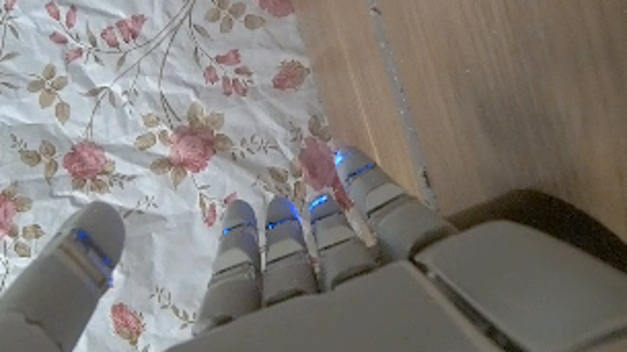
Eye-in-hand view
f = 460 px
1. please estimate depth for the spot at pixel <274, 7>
Looks like 574 mm.
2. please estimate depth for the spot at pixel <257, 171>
Looks like 550 mm.
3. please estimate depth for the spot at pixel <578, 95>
Looks like 168 mm.
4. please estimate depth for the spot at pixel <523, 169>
Looks like 213 mm.
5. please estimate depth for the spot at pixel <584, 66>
Looks like 162 mm.
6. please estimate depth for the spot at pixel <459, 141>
Looks like 261 mm.
